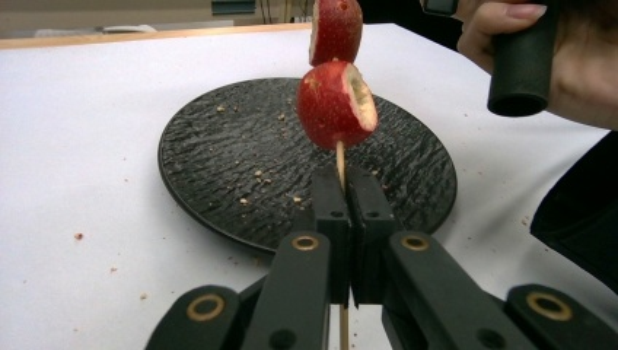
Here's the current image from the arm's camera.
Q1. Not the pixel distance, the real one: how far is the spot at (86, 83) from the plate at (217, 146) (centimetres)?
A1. 17.5 cm

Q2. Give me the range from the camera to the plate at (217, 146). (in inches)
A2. 8.9 in

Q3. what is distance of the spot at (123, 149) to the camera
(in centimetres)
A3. 23.3 cm

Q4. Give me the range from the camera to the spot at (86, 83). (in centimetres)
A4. 29.8 cm

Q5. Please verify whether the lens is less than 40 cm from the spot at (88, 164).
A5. yes

